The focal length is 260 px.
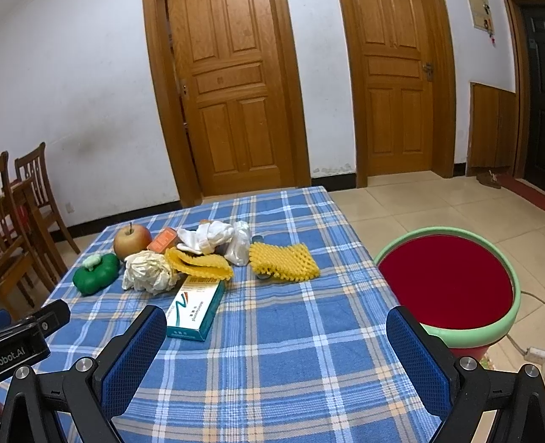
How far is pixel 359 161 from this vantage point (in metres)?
1.854

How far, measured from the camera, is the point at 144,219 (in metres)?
0.572

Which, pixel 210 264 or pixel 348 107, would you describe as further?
pixel 348 107

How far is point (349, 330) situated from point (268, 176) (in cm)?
191.7

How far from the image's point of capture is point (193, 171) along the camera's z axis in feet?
6.557

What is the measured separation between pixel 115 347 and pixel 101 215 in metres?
2.309

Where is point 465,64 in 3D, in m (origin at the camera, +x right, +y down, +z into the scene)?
(1.611, -1.353, 1.452)

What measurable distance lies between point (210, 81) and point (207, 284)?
1.890 metres

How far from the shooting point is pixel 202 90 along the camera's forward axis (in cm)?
179.0

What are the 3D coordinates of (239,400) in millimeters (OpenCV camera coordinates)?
(-29, 150, 183)

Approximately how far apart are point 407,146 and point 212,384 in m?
2.344

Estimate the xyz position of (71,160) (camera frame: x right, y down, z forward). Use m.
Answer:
(-1.646, -0.512, 1.641)

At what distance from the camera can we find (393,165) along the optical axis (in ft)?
6.842

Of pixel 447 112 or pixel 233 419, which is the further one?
pixel 447 112

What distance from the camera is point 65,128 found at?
1508 millimetres

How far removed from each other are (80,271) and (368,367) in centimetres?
43.9

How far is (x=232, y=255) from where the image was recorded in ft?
1.165

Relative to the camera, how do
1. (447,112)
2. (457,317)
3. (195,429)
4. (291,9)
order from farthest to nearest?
(447,112)
(291,9)
(457,317)
(195,429)

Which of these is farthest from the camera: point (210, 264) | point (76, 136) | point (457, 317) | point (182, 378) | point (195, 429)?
point (76, 136)

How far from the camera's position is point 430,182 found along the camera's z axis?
6.181 feet

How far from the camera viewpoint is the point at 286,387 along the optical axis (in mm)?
190

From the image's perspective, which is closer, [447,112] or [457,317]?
[457,317]

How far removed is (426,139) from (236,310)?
7.843ft
